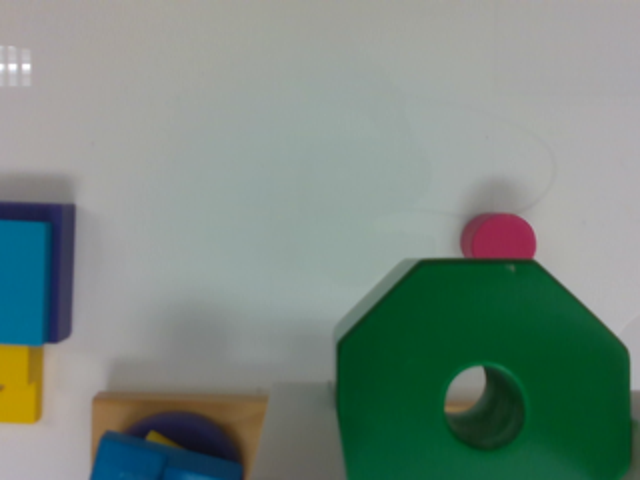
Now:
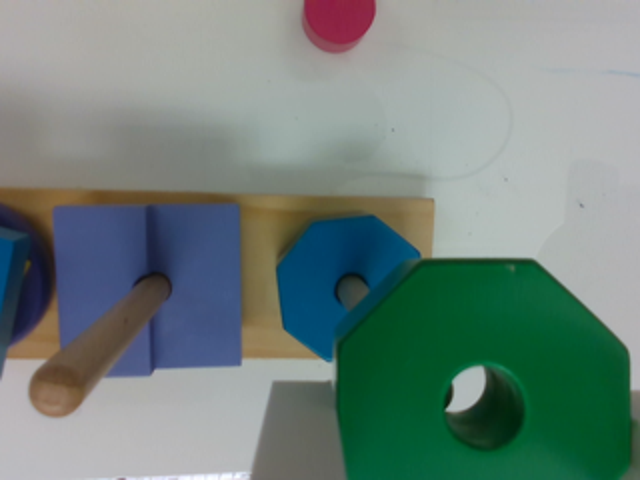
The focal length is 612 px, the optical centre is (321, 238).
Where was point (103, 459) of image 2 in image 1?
out of view
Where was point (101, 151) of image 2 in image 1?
[280, 358]
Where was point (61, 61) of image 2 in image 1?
[249, 282]
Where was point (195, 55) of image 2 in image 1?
[364, 274]
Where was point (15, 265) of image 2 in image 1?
out of view
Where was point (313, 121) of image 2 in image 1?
hidden
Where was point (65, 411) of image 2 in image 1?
out of view
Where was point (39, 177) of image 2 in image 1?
[226, 381]
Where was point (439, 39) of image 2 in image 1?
[584, 258]
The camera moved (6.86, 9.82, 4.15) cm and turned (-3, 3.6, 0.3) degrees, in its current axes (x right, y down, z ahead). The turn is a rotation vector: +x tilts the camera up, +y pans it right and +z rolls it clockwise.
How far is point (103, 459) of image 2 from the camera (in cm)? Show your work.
Match in image 1: out of view, so can't triangulate
Depth by eye: about 34.1 cm
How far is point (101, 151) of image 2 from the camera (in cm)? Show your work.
Match in image 1: (280, 358)
Lens distortion: small
With the camera's turn undone = (280, 358) rotated by (3, -3.6, -0.3) degrees = (242, 326)
Parallax in y = 326 - 151 = 175 px
Pixels from centre = 326 - 238 = 88 px
Depth = (focal length * move down - pixels from centre * move ahead) / parallax = (612 * 9.82 - 88 * 4.15) / 175 = (6009.84 - 365.2) / 175 = 5644.64 / 175 = 32.3 cm
